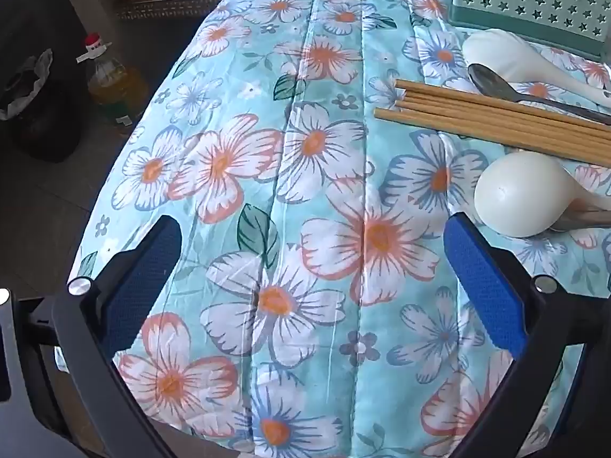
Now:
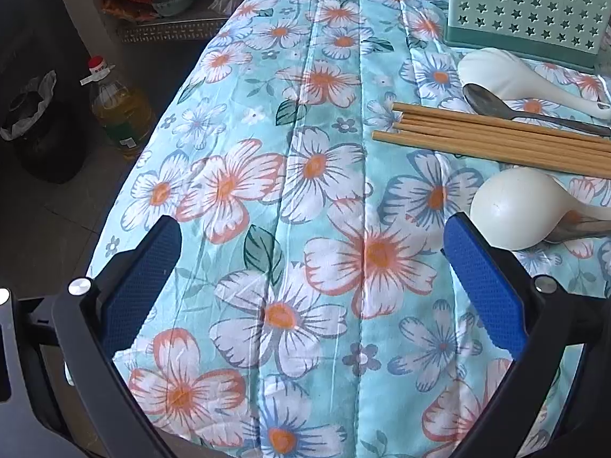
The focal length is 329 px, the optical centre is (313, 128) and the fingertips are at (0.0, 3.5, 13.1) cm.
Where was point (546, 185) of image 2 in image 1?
[552, 171]
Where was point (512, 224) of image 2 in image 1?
[517, 210]
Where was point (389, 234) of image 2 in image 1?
[390, 217]
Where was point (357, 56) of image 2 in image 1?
[359, 32]
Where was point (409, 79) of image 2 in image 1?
[412, 56]
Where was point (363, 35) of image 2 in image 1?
[366, 11]
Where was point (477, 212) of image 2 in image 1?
[481, 196]
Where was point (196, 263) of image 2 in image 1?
[187, 243]
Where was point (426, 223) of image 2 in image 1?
[429, 206]
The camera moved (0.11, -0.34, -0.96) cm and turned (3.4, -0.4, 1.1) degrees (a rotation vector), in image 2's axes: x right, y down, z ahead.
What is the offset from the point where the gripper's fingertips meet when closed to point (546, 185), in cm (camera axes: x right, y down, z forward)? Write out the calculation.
Same point in image 1: (552, 171)
Lens distortion: too large to triangulate
Depth by eye ≈ 16.3 cm
Right of the camera ≈ 14.3 cm
Down from the camera ≈ 3.5 cm
From the fingertips = (right, down, depth) − fingertips = (14.3, 3.5, 16.3) − (0.0, 3.5, 13.1) = (14.3, 0.0, 3.2) cm
Between the fingers? no
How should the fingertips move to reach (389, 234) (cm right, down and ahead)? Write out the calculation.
Same point in image 1: (390, 217)
Lens distortion: small
Corrected for the turn = (390, 217) rotated by (-3.4, 0.4, -1.1) degrees = (396, 237)
Disparity in x = 396 − 389 = 7 px, too small to triangulate
Depth by eye ≈ 17.5 cm
Right of the camera ≈ 4.3 cm
Down from the camera ≈ 6.0 cm
From the fingertips = (right, down, depth) − fingertips = (4.3, 6.0, 17.5) − (0.0, 3.5, 13.1) = (4.3, 2.5, 4.4) cm
Between the fingers? no
